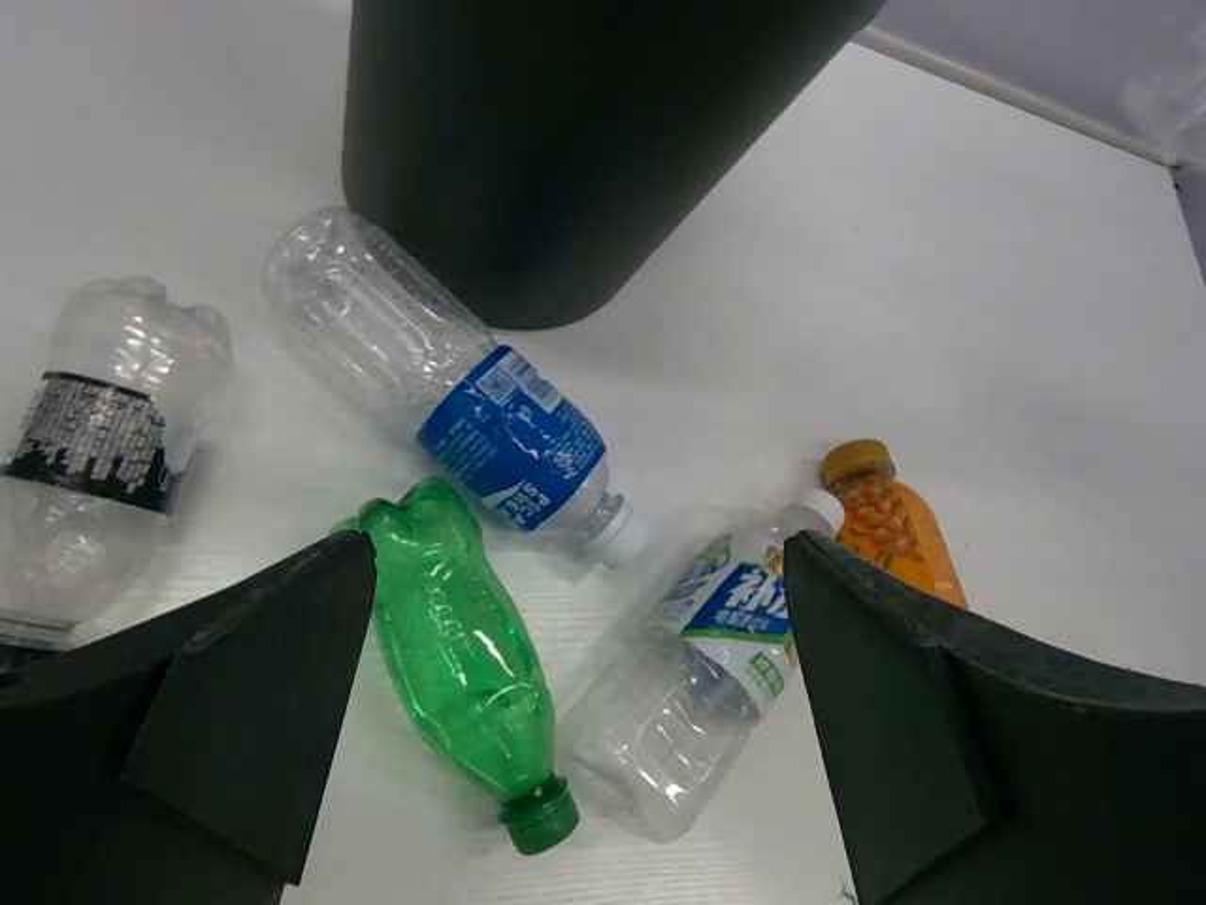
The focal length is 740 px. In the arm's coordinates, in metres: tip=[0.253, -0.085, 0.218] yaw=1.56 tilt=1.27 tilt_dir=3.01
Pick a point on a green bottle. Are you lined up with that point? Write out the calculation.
Green bottle: pixel (466, 674)
Where the gripper would land if lowered straight down: (435, 639)
Error right in the picture ≈ 0.013 m
Error up in the picture ≈ -0.014 m
Picture right, in the arm's axes = (cos(yaw), sin(yaw)) = (cos(1.56), sin(1.56)) = (0.011, 1.000)
Picture up, in the arm's axes = (-sin(yaw), cos(yaw)) = (-1.000, 0.011)
Move = error right * picture right + error up * picture up = 0.013 * (0.011, 1.000) + (-0.014) * (-1.000, 0.011) = (0.014, 0.013) m
Goal = tip + move = (0.253, -0.085) + (0.014, 0.013) = (0.267, -0.072) m
Distance to move = sqrt(0.014^2 + 0.013^2) = 0.019 m
Lined up (within 0.02 m)? 0.019 < 0.02, so yes
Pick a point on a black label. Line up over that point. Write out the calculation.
Black label: pixel (89, 442)
Where the gripper would land if lowered straight down: (435, 639)
Error right in the picture ≈ -0.129 m
Error up in the picture ≈ 0.060 m
Picture right, in the arm's axes = (cos(yaw), sin(yaw)) = (cos(1.56), sin(1.56)) = (0.011, 1.000)
Picture up, in the arm's axes = (-sin(yaw), cos(yaw)) = (-1.000, 0.011)
Move = error right * picture right + error up * picture up = -0.129 * (0.011, 1.000) + 0.060 * (-1.000, 0.011) = (-0.061, -0.128) m
Goal = tip + move = (0.253, -0.085) + (-0.061, -0.128) = (0.192, -0.213) m
Distance to move = sqrt((-0.061)^2 + (-0.128)^2) = 0.142 m
Already lined up (within 0.02 m)? 0.142 >= 0.02, so no
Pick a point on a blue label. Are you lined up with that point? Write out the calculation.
Blue label: pixel (504, 432)
Where the gripper would land if lowered straight down: (435, 639)
Error right in the picture ≈ 0.020 m
Error up in the picture ≈ 0.087 m
Picture right, in the arm's axes = (cos(yaw), sin(yaw)) = (cos(1.56), sin(1.56)) = (0.011, 1.000)
Picture up, in the arm's axes = (-sin(yaw), cos(yaw)) = (-1.000, 0.011)
Move = error right * picture right + error up * picture up = 0.020 * (0.011, 1.000) + 0.087 * (-1.000, 0.011) = (-0.087, 0.021) m
Goal = tip + move = (0.253, -0.085) + (-0.087, 0.021) = (0.166, -0.064) m
Distance to move = sqrt((-0.087)^2 + 0.021^2) = 0.089 m
Lined up (within 0.02 m)? 0.089 >= 0.02, so no
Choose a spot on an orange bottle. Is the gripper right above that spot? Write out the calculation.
Orange bottle: pixel (890, 528)
Where the gripper would land if lowered straight down: (435, 639)
Error right in the picture ≈ 0.238 m
Error up in the picture ≈ 0.069 m
Picture right, in the arm's axes = (cos(yaw), sin(yaw)) = (cos(1.56), sin(1.56)) = (0.011, 1.000)
Picture up, in the arm's axes = (-sin(yaw), cos(yaw)) = (-1.000, 0.011)
Move = error right * picture right + error up * picture up = 0.238 * (0.011, 1.000) + 0.069 * (-1.000, 0.011) = (-0.066, 0.239) m
Goal = tip + move = (0.253, -0.085) + (-0.066, 0.239) = (0.187, 0.154) m
Distance to move = sqrt((-0.066)^2 + 0.239^2) = 0.248 m
Lined up (within 0.02 m)? 0.248 >= 0.02, so no
